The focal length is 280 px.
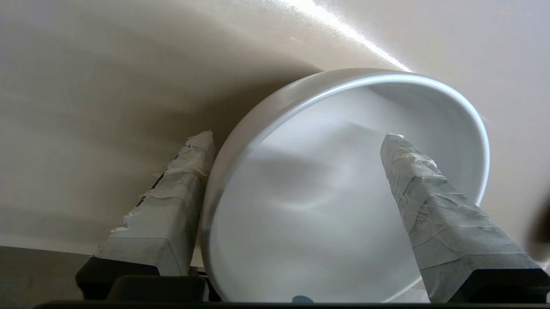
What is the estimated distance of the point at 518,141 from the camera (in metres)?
0.200

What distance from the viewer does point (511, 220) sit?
26.0cm

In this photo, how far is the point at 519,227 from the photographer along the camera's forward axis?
0.273m

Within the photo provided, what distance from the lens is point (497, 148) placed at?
0.201 meters

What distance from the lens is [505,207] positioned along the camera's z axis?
24.4cm

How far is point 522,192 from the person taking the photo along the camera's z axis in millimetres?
237

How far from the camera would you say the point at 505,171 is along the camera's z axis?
0.214 metres

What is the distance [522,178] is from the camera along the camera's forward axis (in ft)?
0.739
